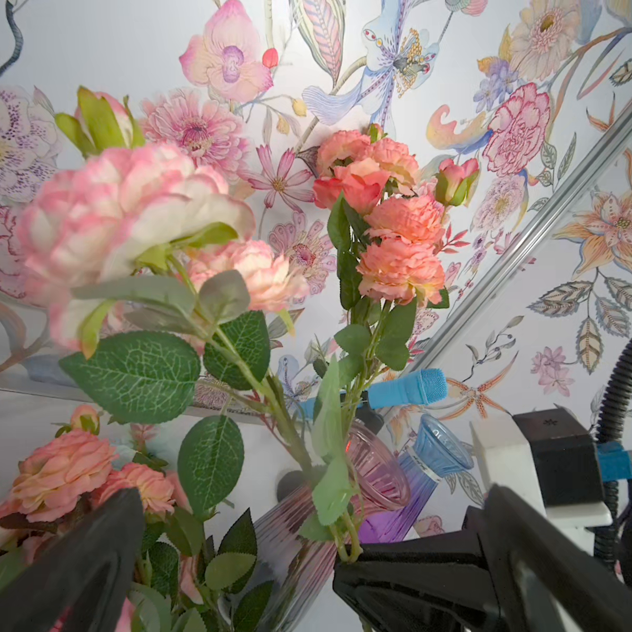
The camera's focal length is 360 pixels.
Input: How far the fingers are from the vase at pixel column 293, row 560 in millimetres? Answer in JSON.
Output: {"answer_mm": 319}
